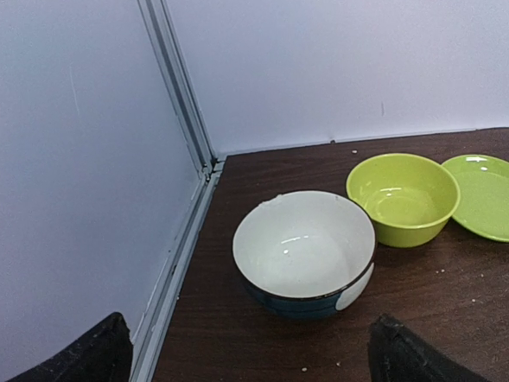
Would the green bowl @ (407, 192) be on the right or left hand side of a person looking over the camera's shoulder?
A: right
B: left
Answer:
A
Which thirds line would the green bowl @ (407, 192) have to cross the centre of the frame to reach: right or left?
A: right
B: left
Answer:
B
